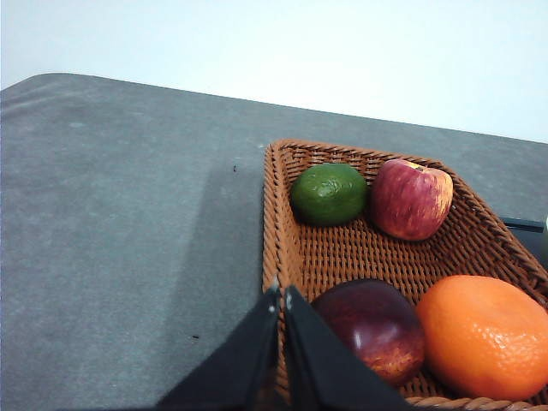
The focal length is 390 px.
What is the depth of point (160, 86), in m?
0.697
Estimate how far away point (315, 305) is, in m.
0.216
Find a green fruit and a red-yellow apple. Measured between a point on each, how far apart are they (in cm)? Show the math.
Green fruit: at (328, 193), depth ≈ 33.7 cm
Red-yellow apple: at (412, 194), depth ≈ 33.3 cm
Offset across the image ≈ 7.1 cm
Depth offset = 33.7 − 33.3 = 0.4 cm
Total distance = √(offset across the image² + depth offset²) = √(7.1² + 0.4²) = 7.1 cm
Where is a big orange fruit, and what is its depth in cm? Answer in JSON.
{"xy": [485, 330], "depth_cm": 20.9}
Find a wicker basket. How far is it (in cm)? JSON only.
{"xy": [309, 257], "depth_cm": 32.7}
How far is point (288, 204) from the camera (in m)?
0.343
